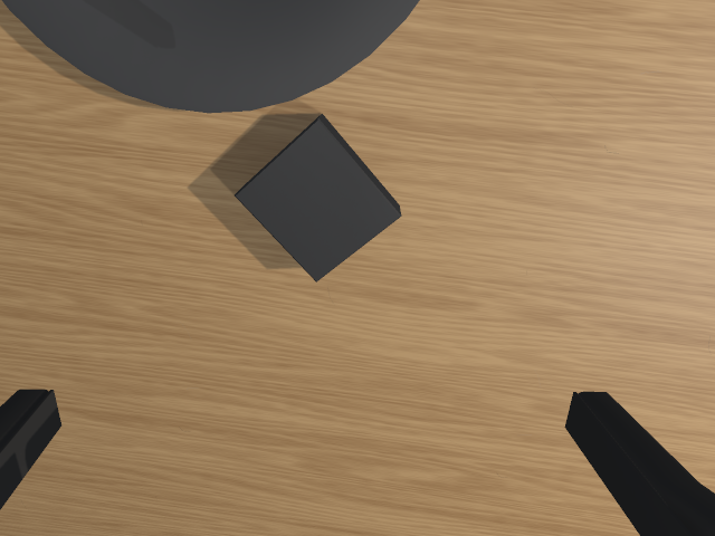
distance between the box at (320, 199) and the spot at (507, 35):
11.9 centimetres
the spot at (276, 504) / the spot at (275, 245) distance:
21.1 centimetres
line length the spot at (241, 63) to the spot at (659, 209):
23.1 centimetres
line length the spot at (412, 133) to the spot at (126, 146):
15.7 centimetres
